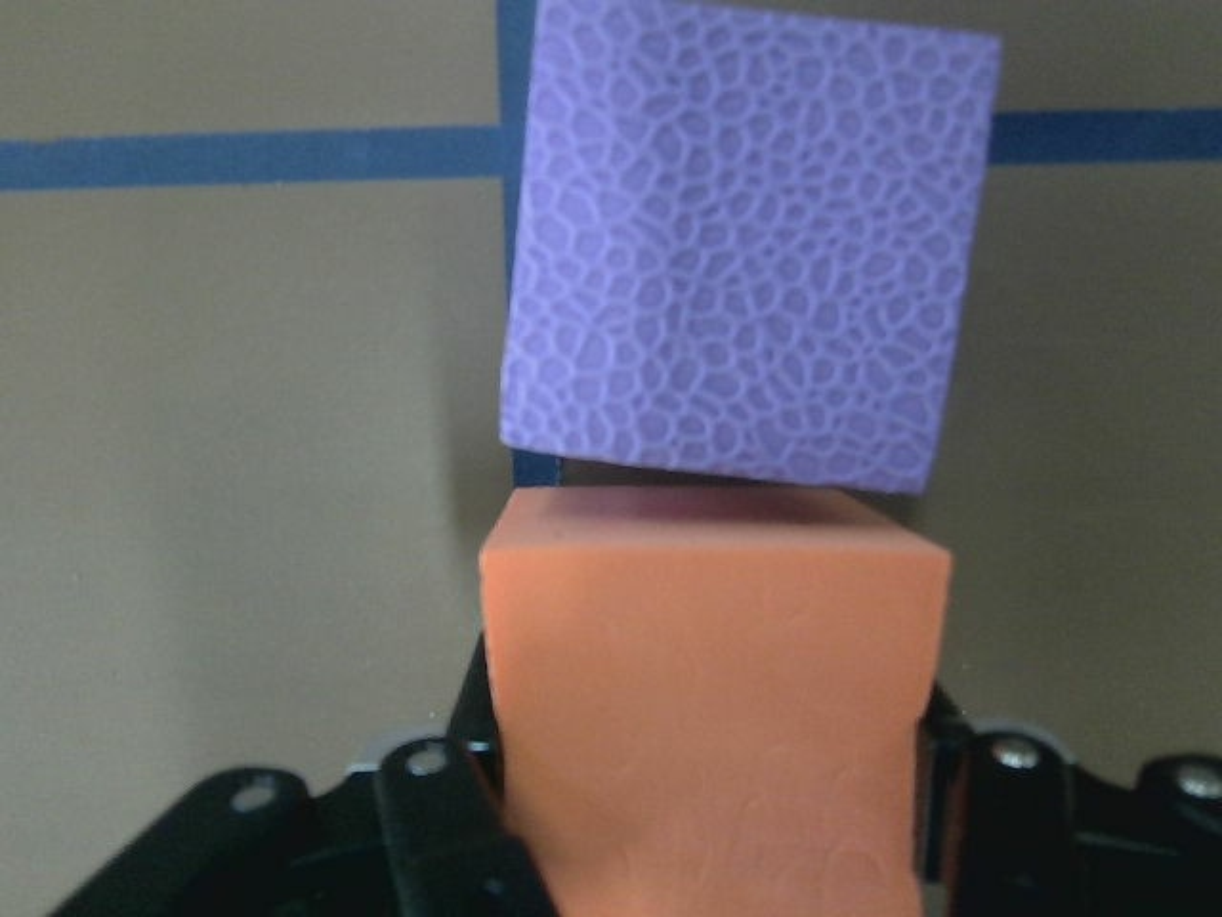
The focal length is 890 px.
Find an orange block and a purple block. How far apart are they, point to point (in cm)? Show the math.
Orange block: at (715, 654), depth ≈ 11.8 cm
Purple block: at (753, 182), depth ≈ 11.1 cm
Difference in the image plane ≈ 6.0 cm
Depth difference = 11.8 - 11.1 = 0.7 cm
Straight-line distance = √(difference in the image plane² + depth difference²) = √(6.0² + 0.7²) = 6.0 cm
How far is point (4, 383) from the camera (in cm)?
18.5
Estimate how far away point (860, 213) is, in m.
0.112
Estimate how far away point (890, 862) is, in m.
0.123
